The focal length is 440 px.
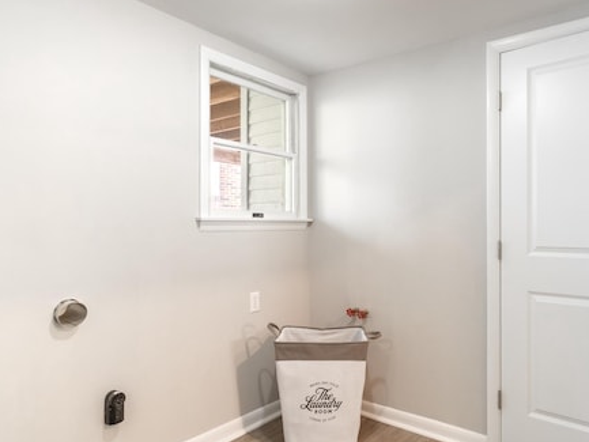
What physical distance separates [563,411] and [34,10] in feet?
9.98

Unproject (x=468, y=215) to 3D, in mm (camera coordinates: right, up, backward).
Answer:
(988, 29, -2482)

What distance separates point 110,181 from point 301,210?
4.59ft

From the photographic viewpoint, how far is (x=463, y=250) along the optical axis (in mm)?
2499

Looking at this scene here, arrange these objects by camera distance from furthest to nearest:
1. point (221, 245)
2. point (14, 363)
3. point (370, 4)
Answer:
point (221, 245)
point (370, 4)
point (14, 363)

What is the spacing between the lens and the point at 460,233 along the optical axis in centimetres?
251

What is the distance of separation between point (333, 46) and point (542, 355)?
208 centimetres

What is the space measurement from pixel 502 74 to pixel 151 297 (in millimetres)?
2192

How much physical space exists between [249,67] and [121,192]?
1.16m

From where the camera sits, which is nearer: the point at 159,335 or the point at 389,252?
the point at 159,335

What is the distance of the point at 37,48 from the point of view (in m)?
1.82

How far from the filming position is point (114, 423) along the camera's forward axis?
197 centimetres

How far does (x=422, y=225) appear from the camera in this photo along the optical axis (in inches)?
104

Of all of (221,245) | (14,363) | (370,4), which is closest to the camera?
(14,363)

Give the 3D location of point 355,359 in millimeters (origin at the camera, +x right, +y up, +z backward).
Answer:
(339, -768, -2395)

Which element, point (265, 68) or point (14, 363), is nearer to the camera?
point (14, 363)

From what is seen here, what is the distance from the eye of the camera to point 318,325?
10.2ft

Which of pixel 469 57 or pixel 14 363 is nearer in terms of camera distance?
pixel 14 363

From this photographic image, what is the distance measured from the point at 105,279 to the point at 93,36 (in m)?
1.10

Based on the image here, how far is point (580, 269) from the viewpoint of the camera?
214 centimetres

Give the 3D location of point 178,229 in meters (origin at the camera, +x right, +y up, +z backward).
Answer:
(-0.61, -0.05, -2.32)

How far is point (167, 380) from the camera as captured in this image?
2246 mm

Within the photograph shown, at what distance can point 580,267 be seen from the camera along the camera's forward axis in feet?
7.03
